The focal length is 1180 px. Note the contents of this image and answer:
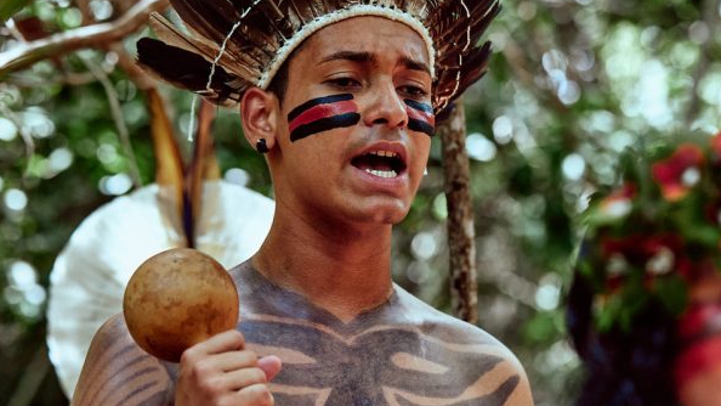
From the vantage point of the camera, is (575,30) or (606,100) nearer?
(606,100)

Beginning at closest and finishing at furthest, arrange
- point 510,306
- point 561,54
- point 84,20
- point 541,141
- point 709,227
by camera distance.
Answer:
point 709,227 < point 84,20 < point 541,141 < point 561,54 < point 510,306

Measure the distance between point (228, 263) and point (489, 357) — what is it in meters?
1.38

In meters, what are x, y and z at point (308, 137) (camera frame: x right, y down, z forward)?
(-0.13, -0.17, 3.10)

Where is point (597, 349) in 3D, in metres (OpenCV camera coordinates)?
(0.35, 0.22, 1.76)

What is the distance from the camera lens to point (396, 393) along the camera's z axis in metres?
3.03

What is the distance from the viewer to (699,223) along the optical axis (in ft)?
5.36

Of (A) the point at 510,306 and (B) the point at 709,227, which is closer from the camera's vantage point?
(B) the point at 709,227

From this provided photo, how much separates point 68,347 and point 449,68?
1881mm

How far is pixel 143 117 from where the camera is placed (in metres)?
6.26

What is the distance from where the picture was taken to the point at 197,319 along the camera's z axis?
242 centimetres

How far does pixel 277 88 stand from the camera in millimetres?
3311

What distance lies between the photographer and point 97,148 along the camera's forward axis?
6.47 metres

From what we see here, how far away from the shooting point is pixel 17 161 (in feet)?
20.6

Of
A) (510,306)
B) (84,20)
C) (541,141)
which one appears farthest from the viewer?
(510,306)

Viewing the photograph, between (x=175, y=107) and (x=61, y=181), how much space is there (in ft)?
3.95

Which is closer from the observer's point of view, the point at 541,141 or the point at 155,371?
the point at 155,371

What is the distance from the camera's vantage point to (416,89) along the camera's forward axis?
3.25 m

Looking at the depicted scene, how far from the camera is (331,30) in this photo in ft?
10.6

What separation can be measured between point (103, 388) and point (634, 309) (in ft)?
5.17

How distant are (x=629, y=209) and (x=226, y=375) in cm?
105

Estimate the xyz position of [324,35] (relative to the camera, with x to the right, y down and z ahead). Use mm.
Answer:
(-98, -456, 3233)

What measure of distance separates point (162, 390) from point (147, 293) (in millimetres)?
487
